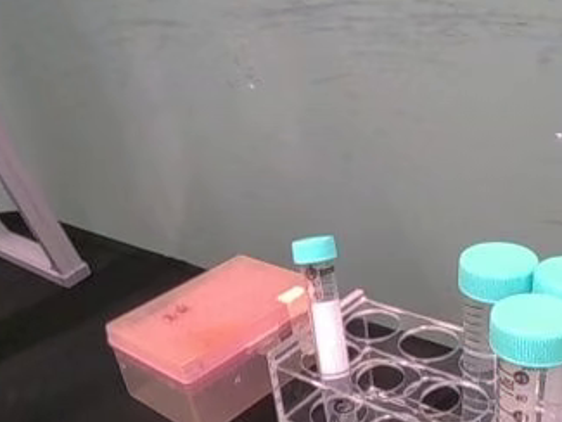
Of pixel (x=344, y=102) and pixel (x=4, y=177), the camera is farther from pixel (x=344, y=102).
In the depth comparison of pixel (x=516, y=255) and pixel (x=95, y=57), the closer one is pixel (x=516, y=255).
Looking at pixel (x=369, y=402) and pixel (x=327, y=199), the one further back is pixel (x=327, y=199).
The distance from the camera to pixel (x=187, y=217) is 110.6 cm.
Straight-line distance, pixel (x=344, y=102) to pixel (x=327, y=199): 13.5 cm.
